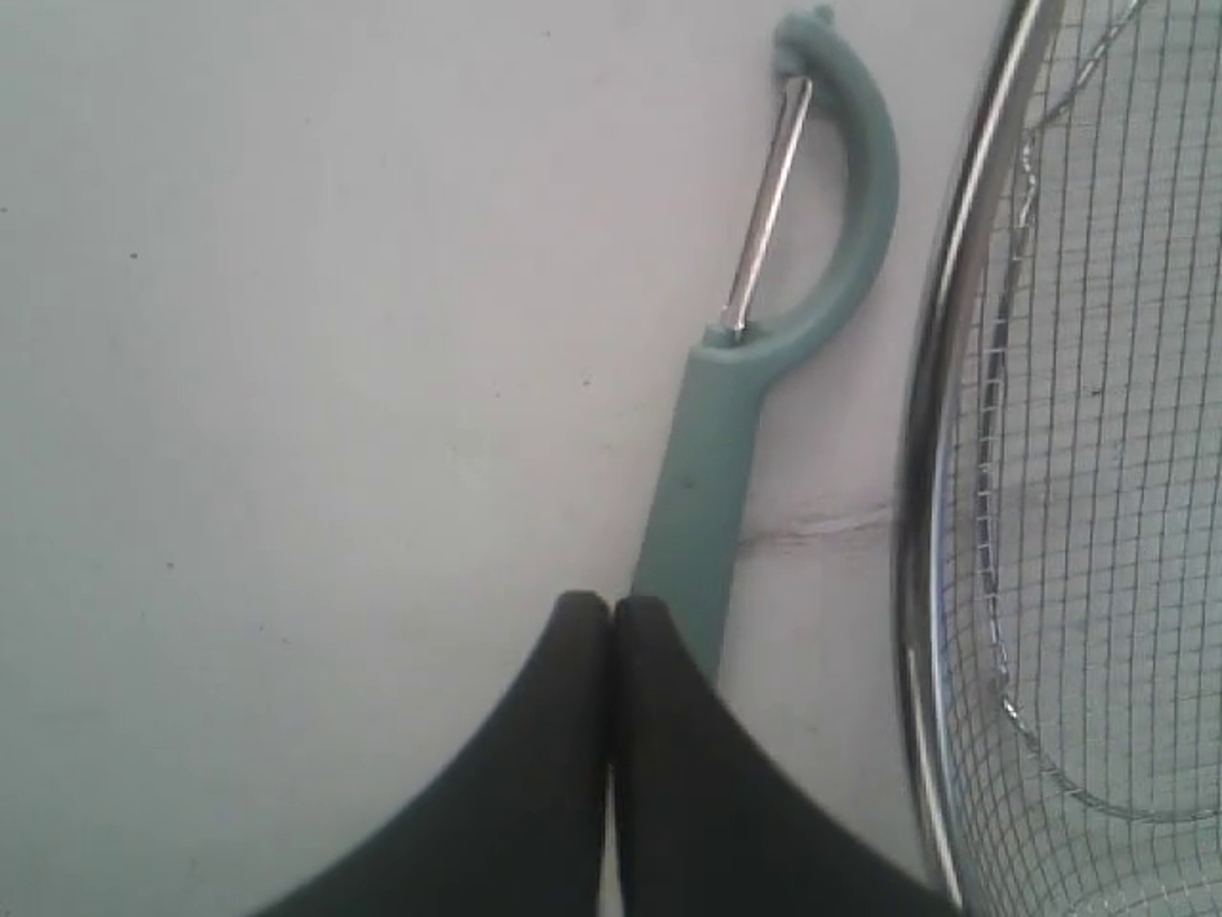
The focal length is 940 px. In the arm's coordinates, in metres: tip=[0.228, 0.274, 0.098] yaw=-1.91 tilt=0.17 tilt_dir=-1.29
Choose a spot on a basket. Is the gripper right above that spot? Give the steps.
Basket: pixel (915, 575)
Going straight down, the gripper lands at: (553, 466)
Error right in the image ≈ 0.054 m
Error up in the image ≈ 0.001 m
Image right, in the arm's axes = (cos(yaw), sin(yaw)) = (cos(-1.91), sin(-1.91)) = (-0.333, -0.943)
Image up, in the arm's axes = (-sin(yaw), cos(yaw)) = (0.943, -0.333)
Move = error right × image right + error up × image up = 0.054 × (-0.333, -0.943) + 0.001 × (0.943, -0.333) = (-0.017, -0.051) m
New position = tip + move = (0.228, 0.274) + (-0.017, -0.051) = (0.211, 0.223) m
Distance to move = √((-0.017)² + (-0.051)²) = 0.054 m
Lined up (within 0.02 m)? 0.054 ≥ 0.02, so no
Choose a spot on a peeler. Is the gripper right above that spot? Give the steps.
Peeler: pixel (705, 480)
Going straight down, the gripper lands at: (553, 466)
Error right in the image ≈ 0.030 m
Error up in the image ≈ 0.002 m
Image right, in the arm's axes = (cos(yaw), sin(yaw)) = (cos(-1.91), sin(-1.91)) = (-0.333, -0.943)
Image up, in the arm's axes = (-sin(yaw), cos(yaw)) = (0.943, -0.333)
Move = error right × image right + error up × image up = 0.030 × (-0.333, -0.943) + 0.002 × (0.943, -0.333) = (-0.008, -0.029) m
New position = tip + move = (0.228, 0.274) + (-0.008, -0.029) = (0.220, 0.245) m
Distance to move = √((-0.008)² + (-0.029)²) = 0.030 m
Lined up (within 0.02 m)? 0.030 ≥ 0.02, so no
